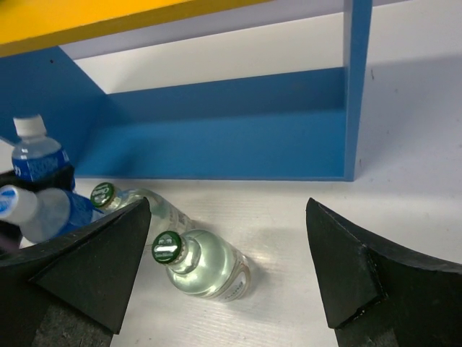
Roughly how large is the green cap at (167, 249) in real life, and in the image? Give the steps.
True size ~ 2.5 cm
Edges: (167, 230), (167, 263)
Size in pixels = 263 - 230 = 33 px
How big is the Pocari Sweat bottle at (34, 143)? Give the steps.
True size ~ 7.9 cm
Edges: (26, 118), (45, 176)
Size in pixels = sqrt((45 - 26)**2 + (176 - 118)**2) = 61 px
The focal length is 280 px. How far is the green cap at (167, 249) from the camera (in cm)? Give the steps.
Distance from the camera = focal length * true size / size in pixels = 280 * 2.5 / 33 = 21.2 cm
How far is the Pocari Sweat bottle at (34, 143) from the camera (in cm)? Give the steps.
Distance from the camera = focal length * true size / size in pixels = 280 * 7.9 / 61 = 36.3 cm
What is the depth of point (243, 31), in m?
0.589
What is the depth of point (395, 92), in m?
0.421
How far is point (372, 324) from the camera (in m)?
0.075
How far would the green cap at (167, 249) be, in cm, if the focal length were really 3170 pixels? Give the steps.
Distance from the camera = focal length * true size / size in pixels = 3170 * 2.5 / 33 = 240.2 cm
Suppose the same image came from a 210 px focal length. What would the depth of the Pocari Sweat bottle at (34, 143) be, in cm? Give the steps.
Distance from the camera = focal length * true size / size in pixels = 210 * 7.9 / 61 = 27.2 cm
